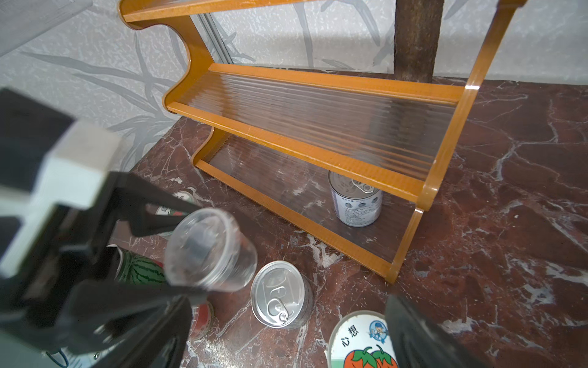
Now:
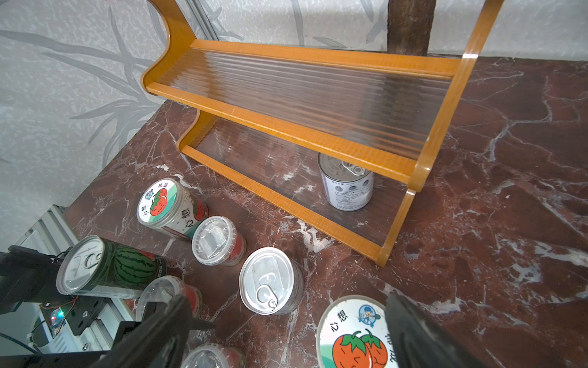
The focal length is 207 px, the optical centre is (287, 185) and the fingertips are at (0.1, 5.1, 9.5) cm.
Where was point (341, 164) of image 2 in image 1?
[350, 182]
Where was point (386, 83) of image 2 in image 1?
[392, 106]
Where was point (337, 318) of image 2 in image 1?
[348, 333]
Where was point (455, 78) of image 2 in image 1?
[459, 105]
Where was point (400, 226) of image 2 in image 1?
[409, 243]
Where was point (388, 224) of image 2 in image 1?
[397, 241]
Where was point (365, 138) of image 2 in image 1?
[374, 158]
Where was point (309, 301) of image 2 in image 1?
[318, 316]
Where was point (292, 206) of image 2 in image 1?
[301, 220]
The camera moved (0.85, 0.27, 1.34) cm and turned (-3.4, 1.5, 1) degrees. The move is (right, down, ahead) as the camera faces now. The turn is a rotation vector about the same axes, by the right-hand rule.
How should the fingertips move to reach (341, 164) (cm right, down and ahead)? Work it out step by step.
Same point in image 1: (350, 182)
Lens distortion: small
Without the rotation = (350, 182) rotated by (3.4, -1.5, -1) degrees = (344, 169)
Shift in y = 169 − 164 = 5 px, too small to triangulate
Depth ≈ 26.5 cm
Right of the camera ≈ 6.9 cm
Down from the camera ≈ -2.5 cm
From the fingertips = (right, down, depth) − fingertips = (6.9, -2.5, 26.5) − (0.1, 5.1, 9.5) = (6.8, -7.6, 17.0) cm
Between the fingers? no
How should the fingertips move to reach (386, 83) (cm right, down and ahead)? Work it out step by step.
Same point in image 1: (392, 106)
Lens distortion: small
Without the rotation = (392, 106) rotated by (3.4, -1.5, -1) degrees = (386, 91)
Shift in y = 91 − 83 = 8 px, too small to triangulate
Depth ≈ 23.2 cm
Right of the camera ≈ 11.1 cm
Down from the camera ≈ -10.7 cm
From the fingertips = (right, down, depth) − fingertips = (11.1, -10.7, 23.2) − (0.1, 5.1, 9.5) = (11.0, -15.8, 13.7) cm
Between the fingers? no
